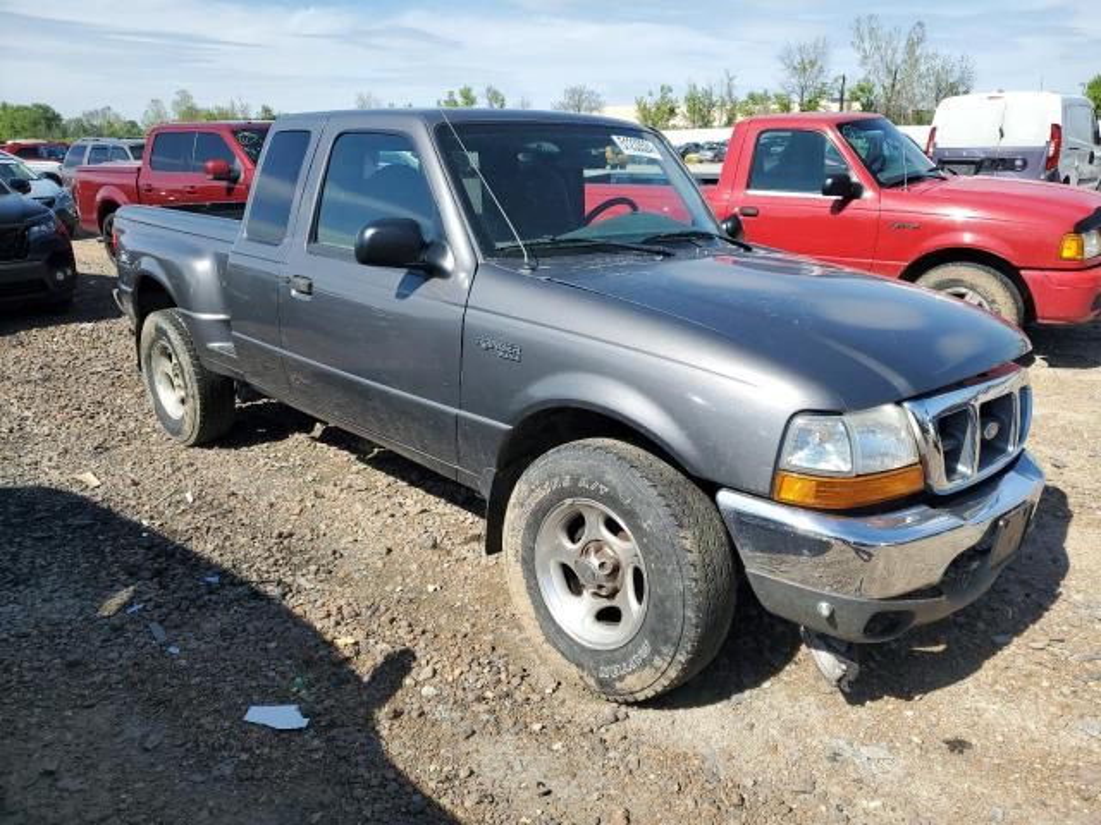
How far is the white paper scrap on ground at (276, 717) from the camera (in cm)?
300.2
